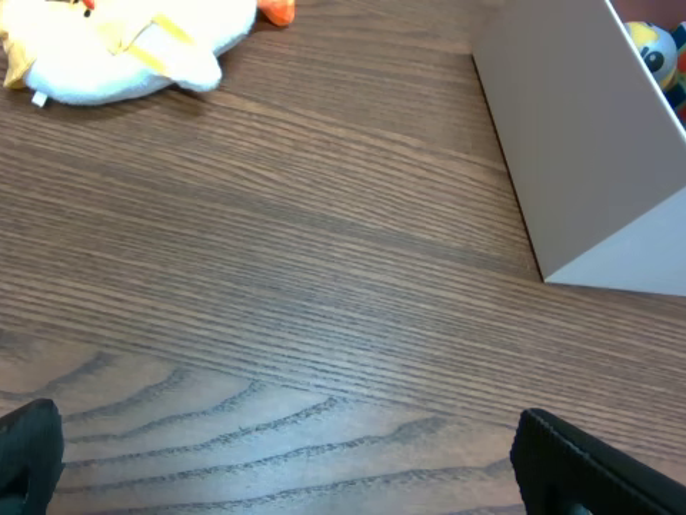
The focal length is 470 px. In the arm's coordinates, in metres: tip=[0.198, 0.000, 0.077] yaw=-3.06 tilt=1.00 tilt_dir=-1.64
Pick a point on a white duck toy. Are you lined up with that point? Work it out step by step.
White duck toy: at (96, 50)
Spot straight below the gripper: (233, 468)
Gap right in the picture ~ -0.080 m
Gap up in the picture ~ 0.170 m
Picture right, in the arm's axes = (cos(yaw), sin(yaw)) = (cos(-3.06), sin(-3.06)) = (-0.997, -0.082)
Picture up, in the arm's axes = (-sin(yaw), cos(yaw)) = (0.082, -0.997)
Move = gap right * picture right + gap up * picture up = -0.080 * (-0.997, -0.082) + 0.170 * (0.082, -0.997) = (0.094, -0.163) m
Goal = tip + move = (0.198, 0.000) + (0.094, -0.163) = (0.292, -0.163) m
Length of the move = sqrt(0.094**2 + (-0.163)**2) = 0.188 m
Lined up (within 0.02 m)? 0.188 >= 0.02, so no
